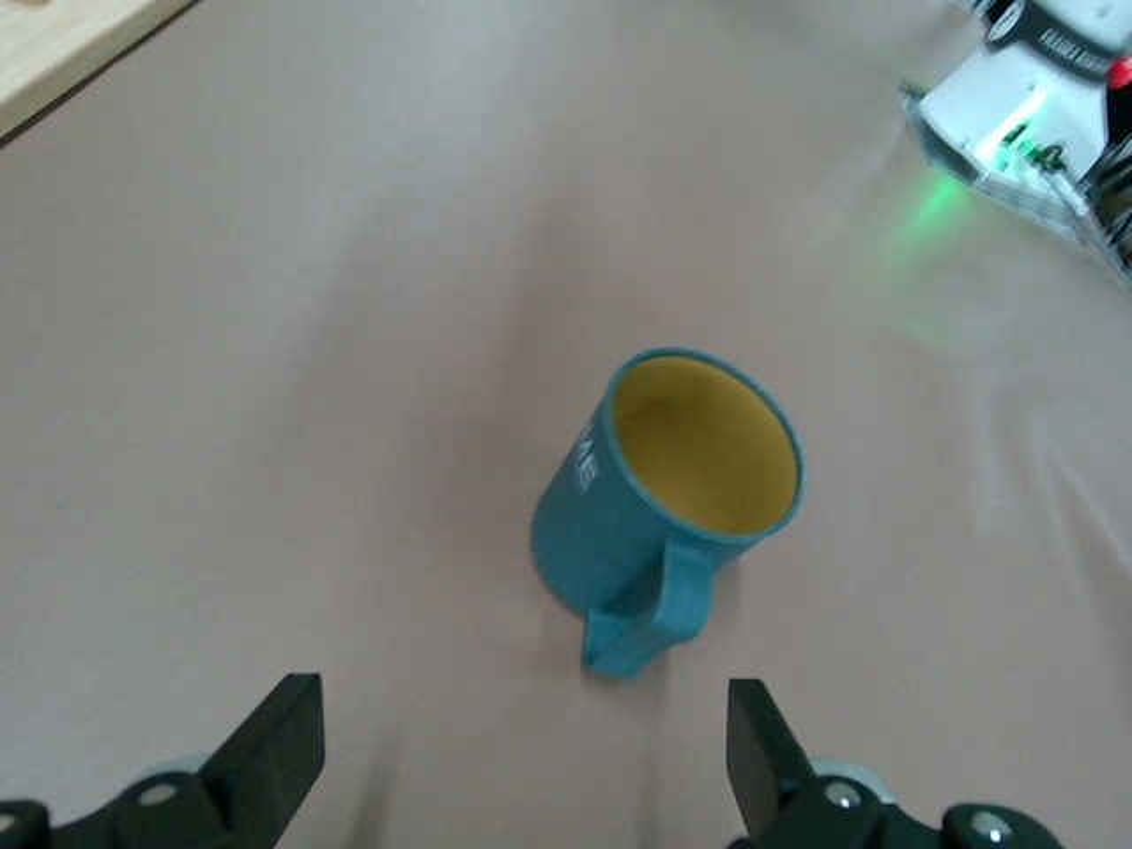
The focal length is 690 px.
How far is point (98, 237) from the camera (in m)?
0.31
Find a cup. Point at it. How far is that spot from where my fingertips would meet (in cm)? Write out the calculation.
Where the fingertips would meet: pixel (528, 691), depth ≈ 16.4 cm
Cup: pixel (681, 473), depth ≈ 30.4 cm
Ahead = object depth - fingertip depth = 30.4 - 16.4 = 14.0 cm
Right of the fingertips ≈ 5.9 cm
Down from the fingertips ≈ -4.4 cm
Total distance = √(ahead² + right² + down²) = √(14.0² + 5.9² + (-4.4)²) = 15.8 cm
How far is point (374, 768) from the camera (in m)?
0.23
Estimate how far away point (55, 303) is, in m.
0.29
